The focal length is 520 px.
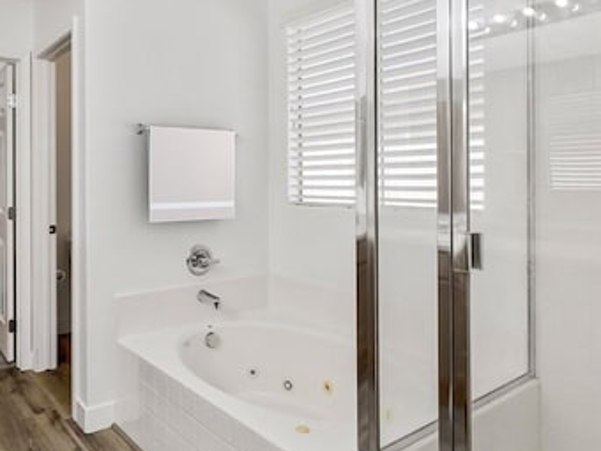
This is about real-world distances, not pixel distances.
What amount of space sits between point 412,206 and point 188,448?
1.28 m

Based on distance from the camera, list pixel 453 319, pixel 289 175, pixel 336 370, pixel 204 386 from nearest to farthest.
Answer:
1. pixel 453 319
2. pixel 204 386
3. pixel 336 370
4. pixel 289 175

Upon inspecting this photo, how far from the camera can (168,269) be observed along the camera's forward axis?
2.67 metres

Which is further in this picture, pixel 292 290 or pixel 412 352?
pixel 292 290

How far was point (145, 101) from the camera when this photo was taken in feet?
8.19

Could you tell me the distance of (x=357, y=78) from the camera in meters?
1.49

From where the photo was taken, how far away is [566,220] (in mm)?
1672

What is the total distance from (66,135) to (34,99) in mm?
695

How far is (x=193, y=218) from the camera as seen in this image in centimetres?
267

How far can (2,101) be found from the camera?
10.2 feet

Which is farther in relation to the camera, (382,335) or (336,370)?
(336,370)

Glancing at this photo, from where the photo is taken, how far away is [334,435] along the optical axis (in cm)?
172

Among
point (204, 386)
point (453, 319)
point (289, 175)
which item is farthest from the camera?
point (289, 175)

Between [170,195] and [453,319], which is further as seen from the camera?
[170,195]

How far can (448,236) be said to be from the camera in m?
1.39

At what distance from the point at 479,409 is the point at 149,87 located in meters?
1.98

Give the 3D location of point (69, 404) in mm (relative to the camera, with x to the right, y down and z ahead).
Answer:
(-1239, 949, 2704)

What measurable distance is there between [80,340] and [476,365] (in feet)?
5.94

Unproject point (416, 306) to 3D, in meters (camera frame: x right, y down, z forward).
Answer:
(0.30, 0.22, 1.51)

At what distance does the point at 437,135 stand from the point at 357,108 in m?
0.25

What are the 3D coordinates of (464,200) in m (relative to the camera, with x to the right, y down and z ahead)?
(0.40, -0.07, 1.37)

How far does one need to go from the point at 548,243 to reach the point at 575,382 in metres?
0.44

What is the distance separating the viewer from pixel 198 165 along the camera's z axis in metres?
2.65
